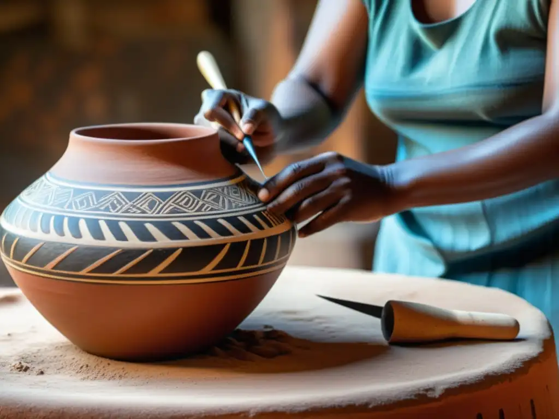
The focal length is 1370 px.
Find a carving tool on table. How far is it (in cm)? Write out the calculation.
Location: (433, 322)
Opposite edges: (319, 295), (518, 330)
Apparent size = √((518 - 319)² + (330 - 295)²) = 202 px
True size ≈ 23.5 cm
Depth = focal length · true size / apparent size = 1370 · 23.5 / 202 = 159.4 cm
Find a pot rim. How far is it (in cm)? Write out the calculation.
Location: (140, 125)
Opposite edges: (70, 135), (216, 131)
Apparent size = √((216 - 70)² + (135 - 131)²) = 146 px
True size ≈ 17.2 cm
Depth = focal length · true size / apparent size = 1370 · 17.2 / 146 = 161.4 cm
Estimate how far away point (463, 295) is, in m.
1.79
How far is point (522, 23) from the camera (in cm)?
174.0
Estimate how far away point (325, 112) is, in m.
1.97
